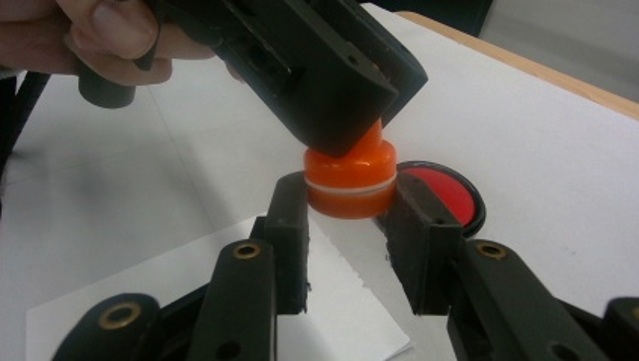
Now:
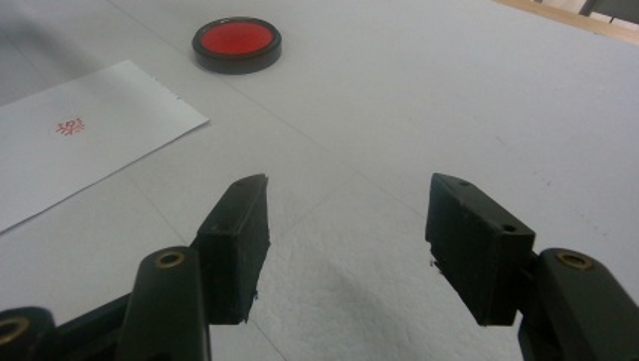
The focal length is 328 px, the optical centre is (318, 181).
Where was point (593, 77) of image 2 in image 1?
out of view
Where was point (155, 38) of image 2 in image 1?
hidden
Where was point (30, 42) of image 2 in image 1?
[195, 153]
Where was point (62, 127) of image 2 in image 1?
hidden
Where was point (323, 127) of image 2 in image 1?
out of view
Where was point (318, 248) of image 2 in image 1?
out of view
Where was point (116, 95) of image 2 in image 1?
hidden
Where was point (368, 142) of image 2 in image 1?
out of view
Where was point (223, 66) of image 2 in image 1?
hidden
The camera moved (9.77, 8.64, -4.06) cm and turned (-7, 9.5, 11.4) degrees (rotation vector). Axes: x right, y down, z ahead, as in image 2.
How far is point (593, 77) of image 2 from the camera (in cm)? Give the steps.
Match in image 1: out of view, so can't triangulate
Depth ≈ 25.5 cm
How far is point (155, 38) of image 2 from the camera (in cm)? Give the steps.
Match in image 1: hidden, so can't triangulate
Depth ≈ 27.5 cm
